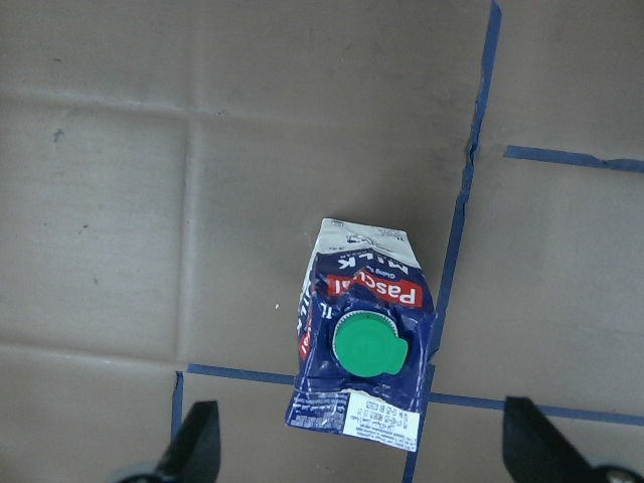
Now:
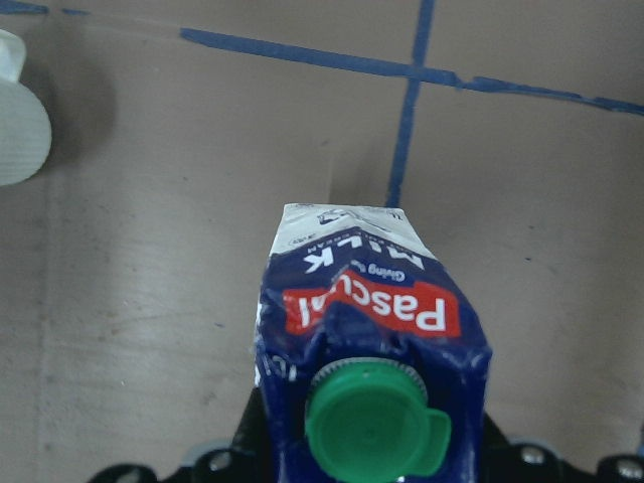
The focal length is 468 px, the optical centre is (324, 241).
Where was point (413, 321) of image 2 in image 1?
moved
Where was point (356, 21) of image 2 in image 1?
out of view
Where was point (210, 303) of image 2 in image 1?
[46, 36]
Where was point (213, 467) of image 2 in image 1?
on the gripper
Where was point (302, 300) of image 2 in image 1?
moved
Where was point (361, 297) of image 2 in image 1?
moved
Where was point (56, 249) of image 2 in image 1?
out of view
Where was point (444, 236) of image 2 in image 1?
out of view
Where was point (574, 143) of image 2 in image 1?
out of view
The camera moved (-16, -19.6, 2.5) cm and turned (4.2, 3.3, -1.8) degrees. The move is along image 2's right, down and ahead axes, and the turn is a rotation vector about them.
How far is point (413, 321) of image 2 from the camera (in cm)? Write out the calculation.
In image 1: it moved, so can't triangulate
Depth: about 13.6 cm
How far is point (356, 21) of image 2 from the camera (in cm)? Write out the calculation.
In image 1: out of view, so can't triangulate
Depth: about 32.5 cm
